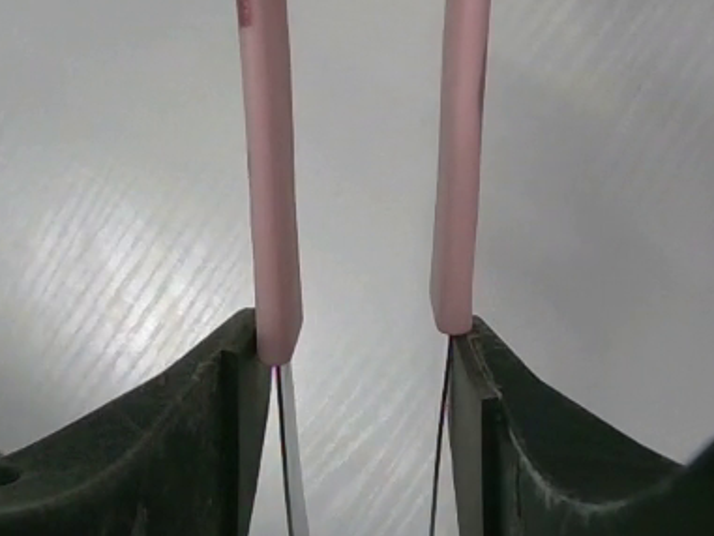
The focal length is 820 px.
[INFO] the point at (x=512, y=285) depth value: 23.6 cm.
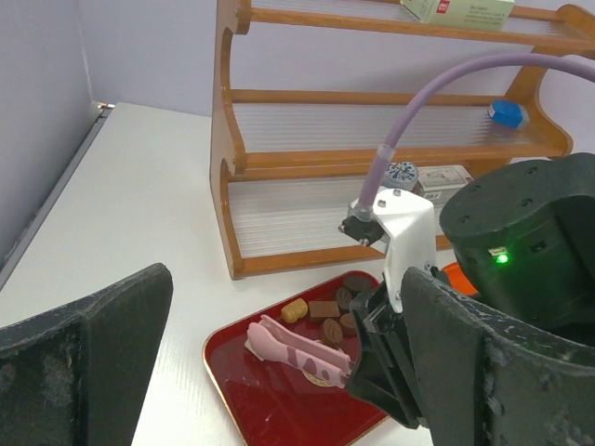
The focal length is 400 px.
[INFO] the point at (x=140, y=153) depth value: 63.2 cm.
